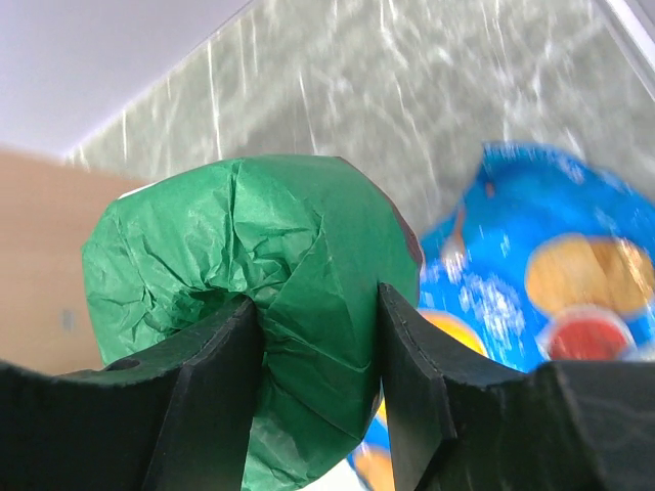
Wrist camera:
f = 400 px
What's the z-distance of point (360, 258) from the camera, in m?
Approximately 0.128 m.

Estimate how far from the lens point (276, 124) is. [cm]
Approximately 42.3 cm.

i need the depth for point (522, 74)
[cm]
Approximately 32.9 cm.

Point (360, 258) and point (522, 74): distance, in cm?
Approximately 28.7 cm.

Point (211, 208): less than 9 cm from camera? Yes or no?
No.

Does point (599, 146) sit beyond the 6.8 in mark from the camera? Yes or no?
Yes.

